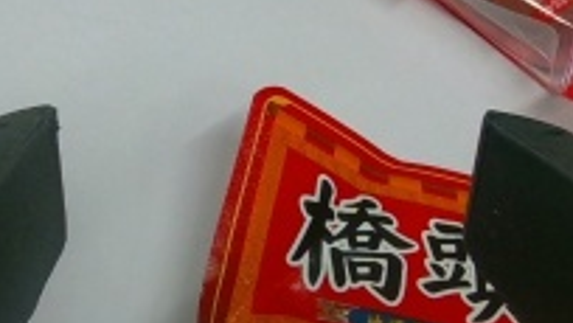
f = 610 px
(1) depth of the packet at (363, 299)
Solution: About 14.7 cm.
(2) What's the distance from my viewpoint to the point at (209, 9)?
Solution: About 20.8 cm.
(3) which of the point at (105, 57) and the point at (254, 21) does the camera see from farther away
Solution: The point at (254, 21).
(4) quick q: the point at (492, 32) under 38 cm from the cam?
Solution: Yes.
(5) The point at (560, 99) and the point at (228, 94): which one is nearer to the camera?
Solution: The point at (228, 94).
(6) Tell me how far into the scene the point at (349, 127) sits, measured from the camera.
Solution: About 17.7 cm.
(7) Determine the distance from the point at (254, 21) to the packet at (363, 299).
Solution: About 10.8 cm.
